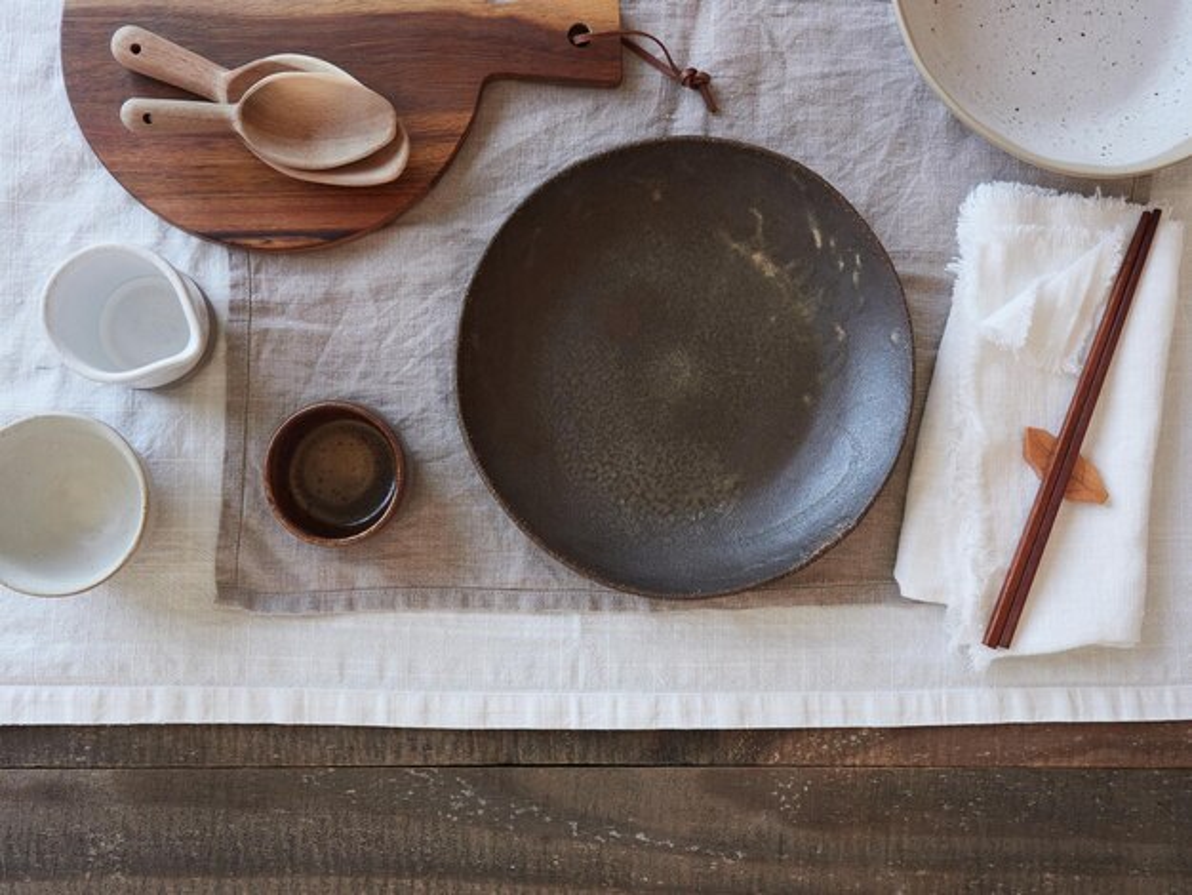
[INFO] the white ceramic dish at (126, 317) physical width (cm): 8.5
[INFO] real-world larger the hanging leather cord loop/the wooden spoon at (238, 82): wooden spoon
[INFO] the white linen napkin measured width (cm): 11.7
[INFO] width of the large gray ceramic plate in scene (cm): 23.2
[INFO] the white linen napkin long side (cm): 23.0
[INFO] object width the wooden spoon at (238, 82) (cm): 5.0
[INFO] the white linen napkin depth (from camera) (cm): 78.8
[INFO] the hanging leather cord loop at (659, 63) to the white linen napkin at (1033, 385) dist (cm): 24.8
